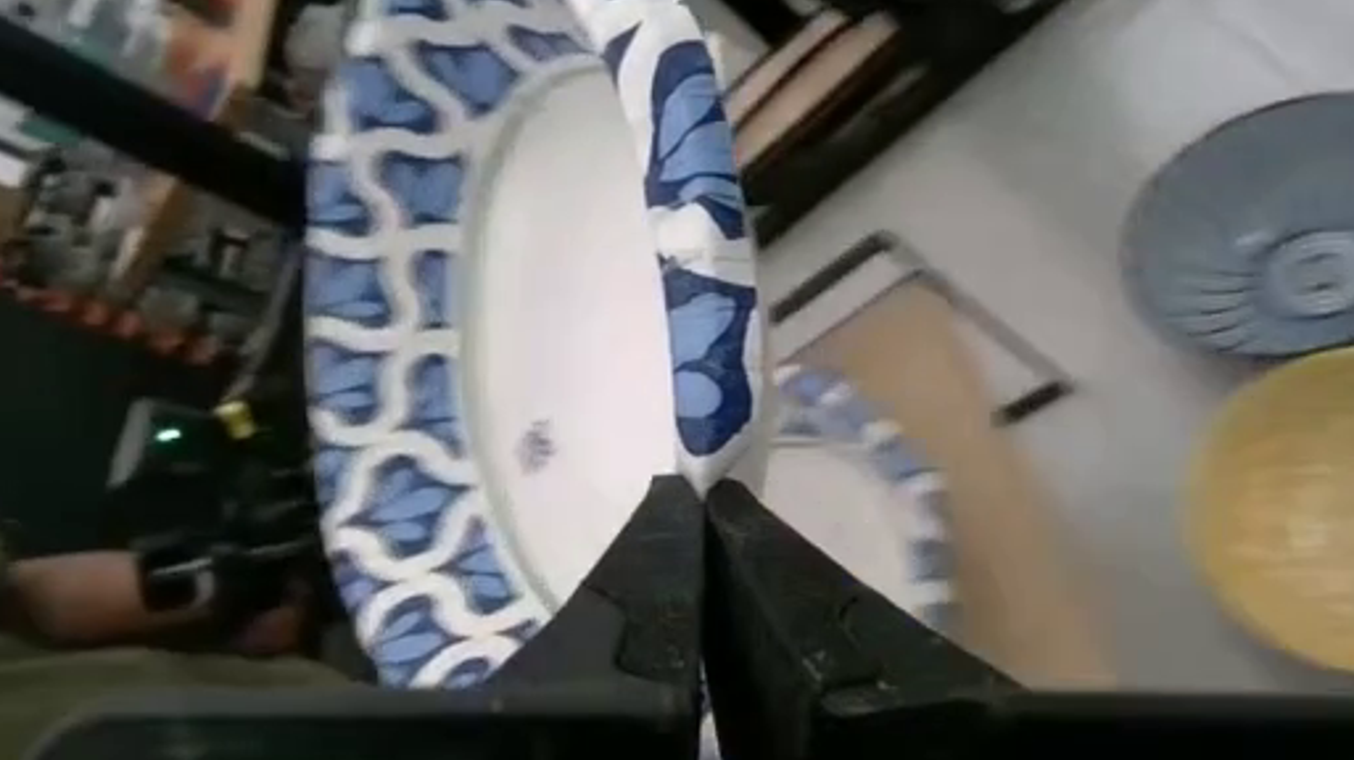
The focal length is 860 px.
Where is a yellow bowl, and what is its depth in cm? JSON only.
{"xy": [1323, 484], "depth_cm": 33.6}
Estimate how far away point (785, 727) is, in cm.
6.6
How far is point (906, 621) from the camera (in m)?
0.07
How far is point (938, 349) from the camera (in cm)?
35.8
